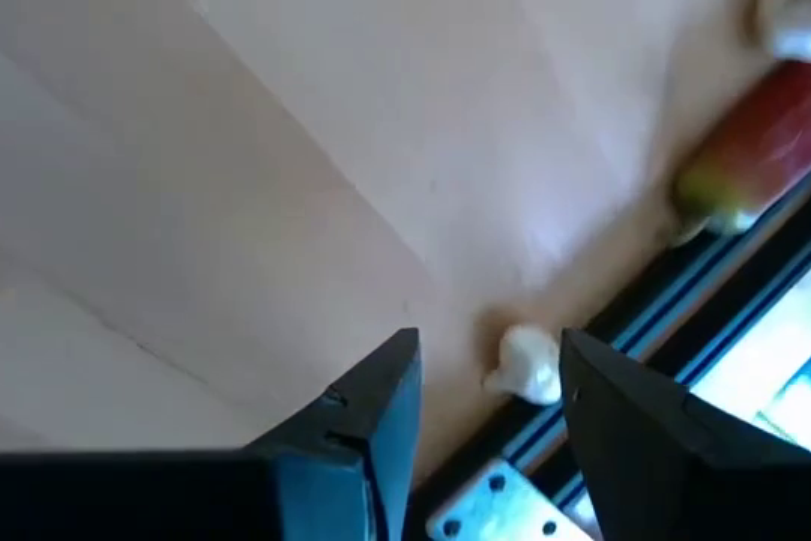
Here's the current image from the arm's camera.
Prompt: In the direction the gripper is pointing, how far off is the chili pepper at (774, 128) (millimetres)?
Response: 144 millimetres

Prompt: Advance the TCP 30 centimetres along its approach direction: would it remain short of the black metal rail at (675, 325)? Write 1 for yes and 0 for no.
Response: 0

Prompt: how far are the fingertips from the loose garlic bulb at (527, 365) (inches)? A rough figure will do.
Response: 5 inches

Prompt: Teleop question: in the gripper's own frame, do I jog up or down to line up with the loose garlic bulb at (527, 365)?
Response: down

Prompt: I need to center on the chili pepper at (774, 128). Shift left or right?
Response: right

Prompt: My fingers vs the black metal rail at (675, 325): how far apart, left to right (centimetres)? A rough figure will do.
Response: right 11 centimetres

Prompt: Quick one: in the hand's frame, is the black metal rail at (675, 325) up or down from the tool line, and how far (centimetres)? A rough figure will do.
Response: down 7 centimetres

